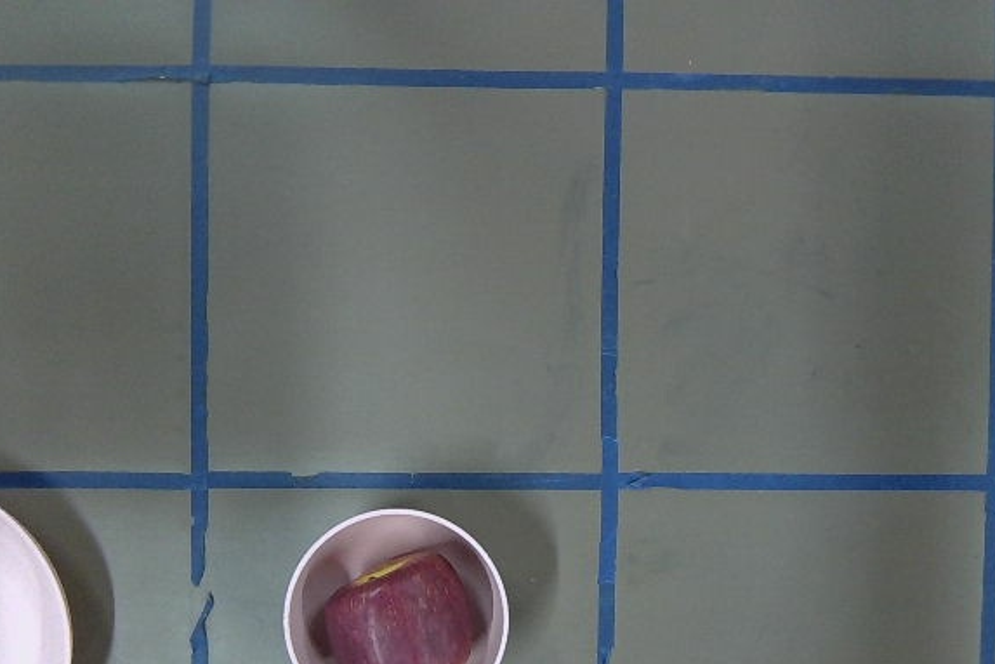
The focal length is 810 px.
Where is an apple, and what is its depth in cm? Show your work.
Position in the image: (401, 624)
Endpoints: (337, 659), (467, 594)
Apparent span = √((467 − 337)² + (659 − 594)²) = 145 px
Real span ≈ 7.9 cm
Depth = focal length × real span ÷ apparent span = 810 × 7.9 ÷ 145 = 44.1 cm
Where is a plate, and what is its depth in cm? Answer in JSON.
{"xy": [32, 630], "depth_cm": 47.1}
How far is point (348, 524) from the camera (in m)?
0.425
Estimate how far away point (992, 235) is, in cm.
48.5
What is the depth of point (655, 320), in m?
0.482
